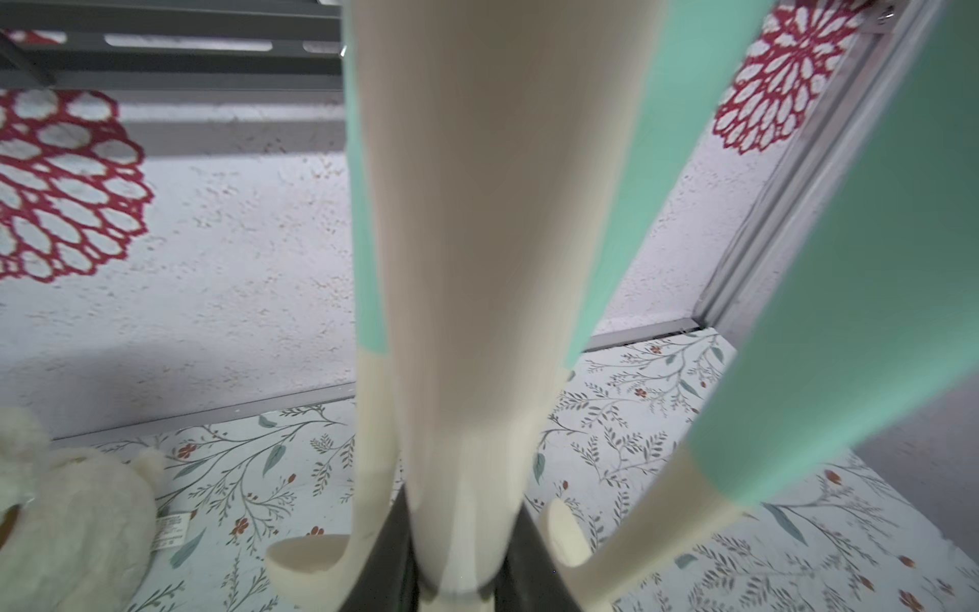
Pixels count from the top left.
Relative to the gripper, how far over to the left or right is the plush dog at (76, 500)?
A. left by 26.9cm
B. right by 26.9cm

A

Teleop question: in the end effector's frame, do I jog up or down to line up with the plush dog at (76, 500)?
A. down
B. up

A

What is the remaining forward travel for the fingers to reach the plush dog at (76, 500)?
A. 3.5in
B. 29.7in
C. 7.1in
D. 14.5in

A

